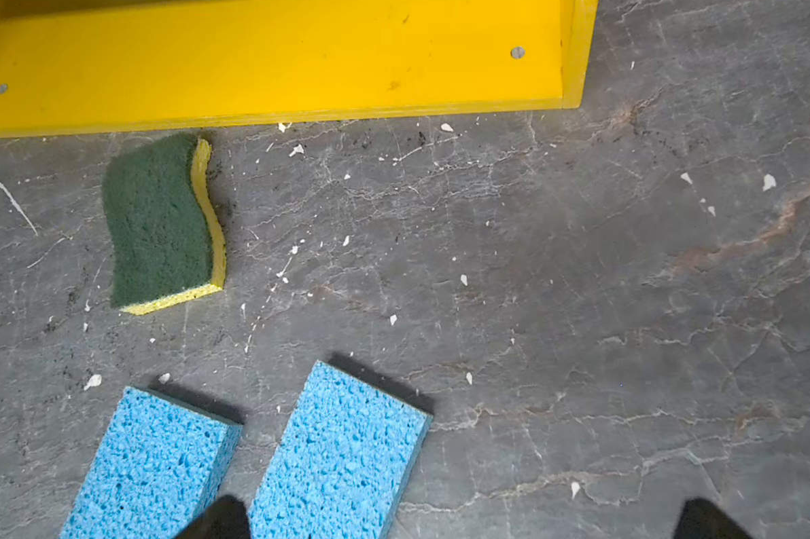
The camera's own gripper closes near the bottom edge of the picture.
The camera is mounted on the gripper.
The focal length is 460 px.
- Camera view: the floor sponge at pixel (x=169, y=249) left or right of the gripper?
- left
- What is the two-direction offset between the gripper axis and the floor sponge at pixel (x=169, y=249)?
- left 7.8 in / down 1.6 in
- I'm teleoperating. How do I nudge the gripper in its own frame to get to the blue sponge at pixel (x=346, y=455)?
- left 2.8 in / down 4.7 in / forward 4.7 in
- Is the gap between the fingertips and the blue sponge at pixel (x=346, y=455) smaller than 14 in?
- yes
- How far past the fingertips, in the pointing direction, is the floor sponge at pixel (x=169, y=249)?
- around 8.1 in
